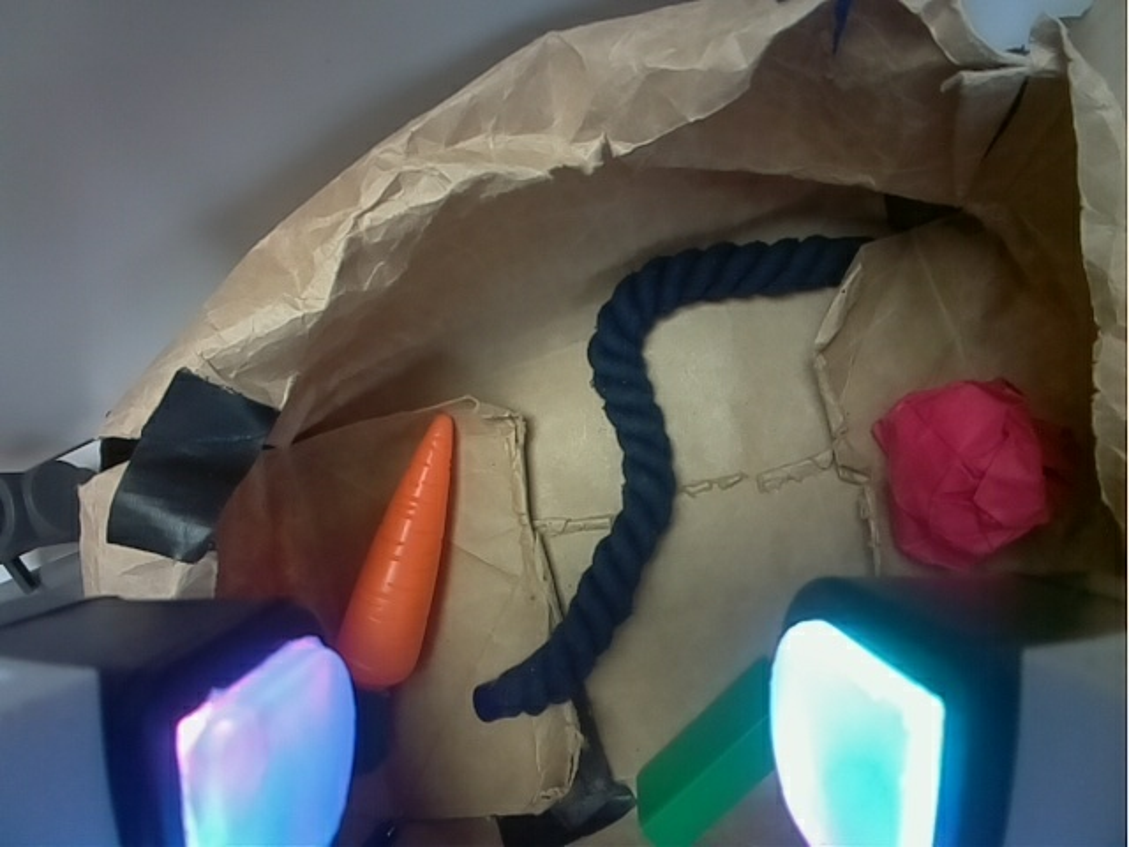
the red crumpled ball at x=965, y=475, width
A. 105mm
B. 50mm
B

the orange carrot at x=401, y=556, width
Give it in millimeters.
26mm.

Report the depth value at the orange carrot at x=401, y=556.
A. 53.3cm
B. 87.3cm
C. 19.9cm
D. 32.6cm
C

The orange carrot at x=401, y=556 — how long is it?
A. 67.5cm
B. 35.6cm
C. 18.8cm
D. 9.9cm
D

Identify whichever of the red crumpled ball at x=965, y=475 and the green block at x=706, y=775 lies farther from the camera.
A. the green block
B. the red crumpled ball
A

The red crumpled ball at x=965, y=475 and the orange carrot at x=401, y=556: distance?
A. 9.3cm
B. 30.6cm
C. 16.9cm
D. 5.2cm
C

